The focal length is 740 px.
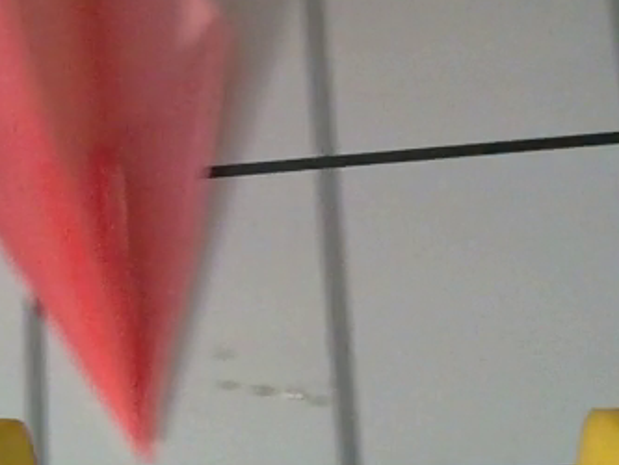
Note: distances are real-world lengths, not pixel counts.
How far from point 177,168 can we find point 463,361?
110 mm

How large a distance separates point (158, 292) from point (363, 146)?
0.082 meters

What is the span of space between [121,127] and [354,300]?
95 mm

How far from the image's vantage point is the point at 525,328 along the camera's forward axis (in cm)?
23.1

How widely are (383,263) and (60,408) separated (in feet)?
0.375

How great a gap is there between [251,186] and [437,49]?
0.076m

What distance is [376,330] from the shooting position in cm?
23.4

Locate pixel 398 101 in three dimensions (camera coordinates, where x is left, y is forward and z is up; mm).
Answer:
(-29, 239, 43)

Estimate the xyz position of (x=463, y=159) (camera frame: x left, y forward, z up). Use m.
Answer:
(-0.049, 0.236, 0.024)

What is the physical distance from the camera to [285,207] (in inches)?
9.40

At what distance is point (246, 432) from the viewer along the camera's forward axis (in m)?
0.234

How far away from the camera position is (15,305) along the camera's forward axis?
24.2 centimetres

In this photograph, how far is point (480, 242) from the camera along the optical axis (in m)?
0.234

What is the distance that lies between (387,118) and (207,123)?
0.194 feet

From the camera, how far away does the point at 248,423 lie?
234mm

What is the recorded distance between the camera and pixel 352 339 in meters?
0.234

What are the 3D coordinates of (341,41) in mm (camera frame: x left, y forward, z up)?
(-10, 242, 64)

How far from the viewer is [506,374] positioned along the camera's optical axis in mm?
230
